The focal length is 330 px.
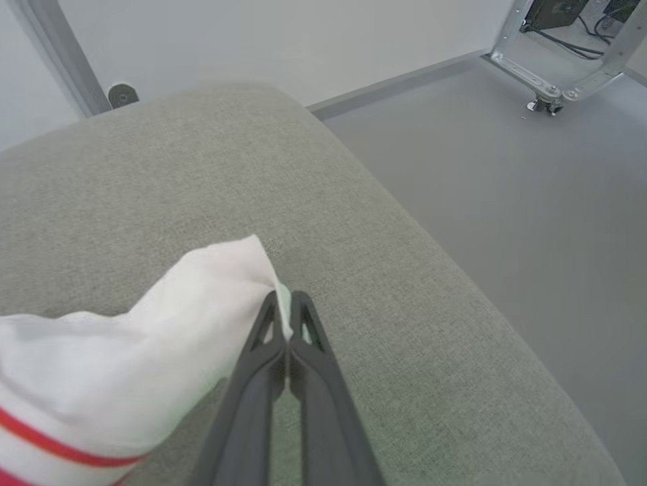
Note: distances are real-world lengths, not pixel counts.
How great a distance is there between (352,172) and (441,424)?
0.18 m

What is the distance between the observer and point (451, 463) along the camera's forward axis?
167mm

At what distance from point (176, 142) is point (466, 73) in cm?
98.3

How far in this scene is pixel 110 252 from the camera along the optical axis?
0.20 meters

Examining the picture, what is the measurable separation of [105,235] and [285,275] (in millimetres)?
125

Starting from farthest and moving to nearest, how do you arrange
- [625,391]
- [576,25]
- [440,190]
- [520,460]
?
[576,25] → [440,190] → [625,391] → [520,460]

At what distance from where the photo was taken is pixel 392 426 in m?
0.17

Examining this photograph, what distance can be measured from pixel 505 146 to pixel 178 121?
0.78 m

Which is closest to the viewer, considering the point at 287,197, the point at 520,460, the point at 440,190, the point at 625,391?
the point at 520,460

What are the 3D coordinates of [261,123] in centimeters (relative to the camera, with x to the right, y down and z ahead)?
(-5.6, -10.7, 29.6)

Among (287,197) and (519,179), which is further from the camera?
(519,179)

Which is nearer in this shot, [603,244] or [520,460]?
[520,460]

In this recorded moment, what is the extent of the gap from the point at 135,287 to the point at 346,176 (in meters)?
0.17

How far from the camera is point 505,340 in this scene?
0.693ft

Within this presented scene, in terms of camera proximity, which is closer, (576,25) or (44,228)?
(44,228)

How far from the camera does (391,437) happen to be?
0.553 ft

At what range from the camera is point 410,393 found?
182mm

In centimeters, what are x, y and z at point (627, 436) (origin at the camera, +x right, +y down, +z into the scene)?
(42.8, 27.2, 49.6)

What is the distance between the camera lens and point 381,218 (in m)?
0.25

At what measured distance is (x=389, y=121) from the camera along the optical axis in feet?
2.83

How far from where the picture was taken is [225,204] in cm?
23.5

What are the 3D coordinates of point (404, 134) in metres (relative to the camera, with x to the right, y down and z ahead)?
(0.193, -0.263, 0.839)

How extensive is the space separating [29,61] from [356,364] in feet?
1.67
